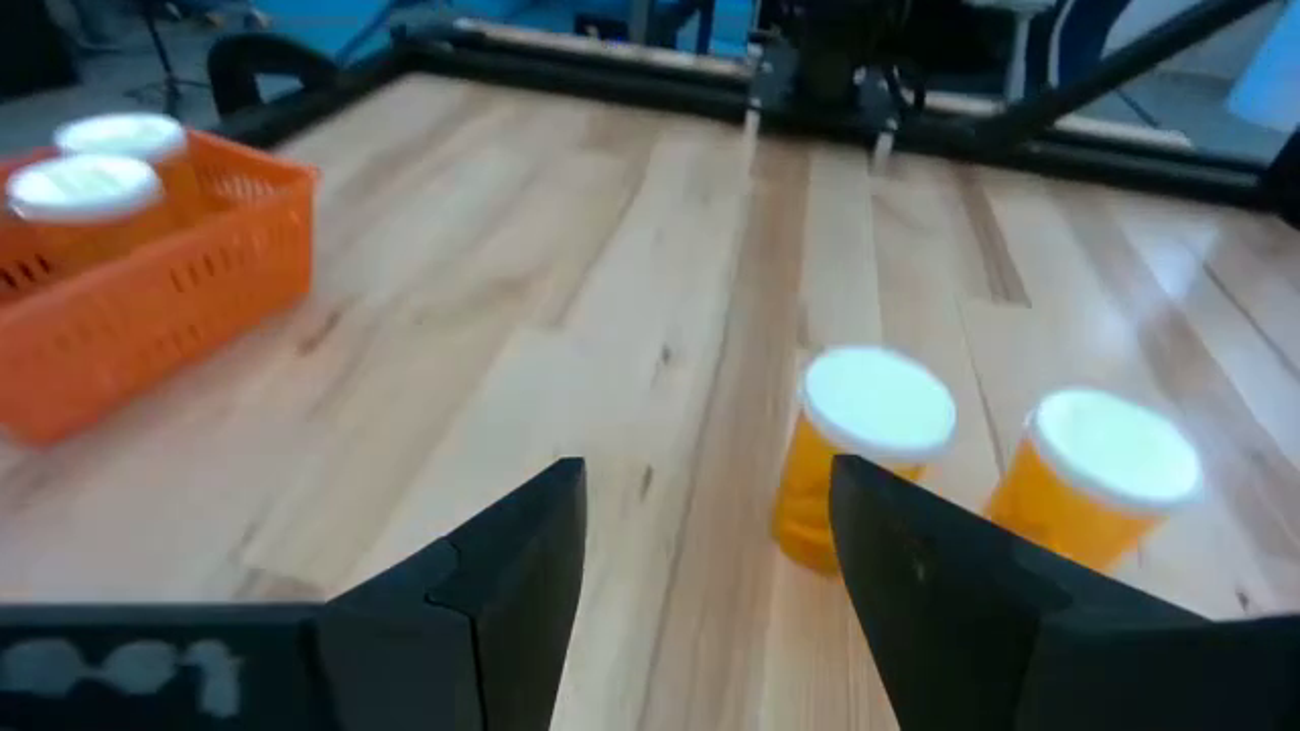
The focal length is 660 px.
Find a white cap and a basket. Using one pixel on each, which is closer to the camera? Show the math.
White cap: at (878, 403), depth ~ 18.9 cm
Basket: at (106, 325), depth ~ 22.8 cm
Comparison: 18.9 < 22.8
Closer: white cap
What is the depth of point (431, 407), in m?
0.264
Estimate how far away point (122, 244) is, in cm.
25.9
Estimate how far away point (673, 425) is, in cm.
26.9
